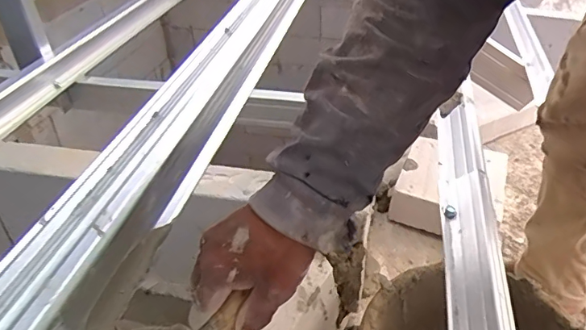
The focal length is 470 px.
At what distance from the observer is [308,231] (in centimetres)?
31.2

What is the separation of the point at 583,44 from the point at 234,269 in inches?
16.94

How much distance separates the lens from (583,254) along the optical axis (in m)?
0.64

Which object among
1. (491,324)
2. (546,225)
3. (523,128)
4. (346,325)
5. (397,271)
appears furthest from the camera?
(523,128)

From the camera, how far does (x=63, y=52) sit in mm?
1025

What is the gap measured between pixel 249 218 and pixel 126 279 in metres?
0.12

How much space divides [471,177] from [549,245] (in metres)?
0.34

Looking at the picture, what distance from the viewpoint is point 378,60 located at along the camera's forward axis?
0.993ft

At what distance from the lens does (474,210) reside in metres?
0.39

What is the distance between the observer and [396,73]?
304mm

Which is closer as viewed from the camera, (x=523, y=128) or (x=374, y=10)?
(x=374, y=10)

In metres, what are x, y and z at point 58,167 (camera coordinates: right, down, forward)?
(-0.340, 0.004, 0.699)

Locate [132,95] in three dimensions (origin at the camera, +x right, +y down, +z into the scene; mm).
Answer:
(-426, -184, 1278)

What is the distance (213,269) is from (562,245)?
54.8 centimetres

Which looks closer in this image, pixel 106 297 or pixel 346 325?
pixel 106 297

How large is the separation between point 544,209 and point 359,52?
497mm

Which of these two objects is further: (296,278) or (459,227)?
(459,227)

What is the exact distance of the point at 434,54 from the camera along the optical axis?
30.6cm

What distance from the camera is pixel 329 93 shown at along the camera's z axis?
319mm

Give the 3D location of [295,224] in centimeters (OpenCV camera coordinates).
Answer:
(0.2, 3.9, 30.9)

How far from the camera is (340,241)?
12.95 inches

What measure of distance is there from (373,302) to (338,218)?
28.8cm

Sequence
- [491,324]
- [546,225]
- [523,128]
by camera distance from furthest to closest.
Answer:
[523,128] → [546,225] → [491,324]
